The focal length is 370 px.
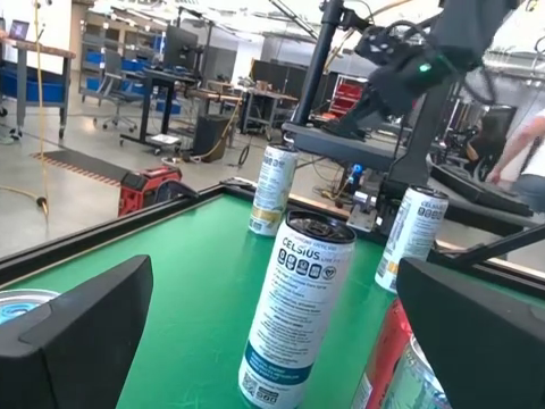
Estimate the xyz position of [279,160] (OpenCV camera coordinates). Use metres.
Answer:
(0.010, -0.070, 0.592)

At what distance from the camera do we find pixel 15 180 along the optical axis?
7.628 feet

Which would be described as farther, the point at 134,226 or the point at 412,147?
the point at 412,147

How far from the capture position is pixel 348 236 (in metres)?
0.263

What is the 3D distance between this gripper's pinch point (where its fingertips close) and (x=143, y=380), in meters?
0.237

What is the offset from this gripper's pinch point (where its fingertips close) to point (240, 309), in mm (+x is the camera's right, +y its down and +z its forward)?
(-38, 97, 299)

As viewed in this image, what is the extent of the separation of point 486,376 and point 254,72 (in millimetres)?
4809

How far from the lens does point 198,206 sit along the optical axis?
0.687 meters

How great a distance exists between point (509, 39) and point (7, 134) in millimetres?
5152

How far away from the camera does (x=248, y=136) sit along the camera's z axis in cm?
477.5

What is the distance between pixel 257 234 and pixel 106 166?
2740mm

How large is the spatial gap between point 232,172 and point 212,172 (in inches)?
8.20

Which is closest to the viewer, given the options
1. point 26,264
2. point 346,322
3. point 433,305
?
point 433,305

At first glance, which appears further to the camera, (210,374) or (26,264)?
(26,264)

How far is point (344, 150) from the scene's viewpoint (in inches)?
38.96

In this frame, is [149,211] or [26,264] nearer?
[26,264]

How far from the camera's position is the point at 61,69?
333.8cm

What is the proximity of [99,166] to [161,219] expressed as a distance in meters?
2.679

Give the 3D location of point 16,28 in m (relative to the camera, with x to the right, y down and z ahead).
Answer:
(-2.216, -1.522, 2.996)

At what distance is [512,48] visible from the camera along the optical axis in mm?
4087

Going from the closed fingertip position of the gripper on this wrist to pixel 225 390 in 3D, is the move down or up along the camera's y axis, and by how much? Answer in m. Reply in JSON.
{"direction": "down", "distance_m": 0.132}

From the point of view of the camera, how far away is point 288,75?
4521mm

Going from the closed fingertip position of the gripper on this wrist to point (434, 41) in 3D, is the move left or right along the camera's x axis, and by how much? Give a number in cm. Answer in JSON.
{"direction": "right", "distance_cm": 19.0}

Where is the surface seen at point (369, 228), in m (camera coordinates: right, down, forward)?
(0.190, 0.048, 0.743)

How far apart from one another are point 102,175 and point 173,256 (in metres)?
2.576

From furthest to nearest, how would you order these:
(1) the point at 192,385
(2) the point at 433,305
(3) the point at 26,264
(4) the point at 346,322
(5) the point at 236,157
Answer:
(5) the point at 236,157 > (4) the point at 346,322 > (3) the point at 26,264 > (1) the point at 192,385 > (2) the point at 433,305

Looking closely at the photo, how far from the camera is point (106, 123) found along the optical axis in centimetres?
416.6
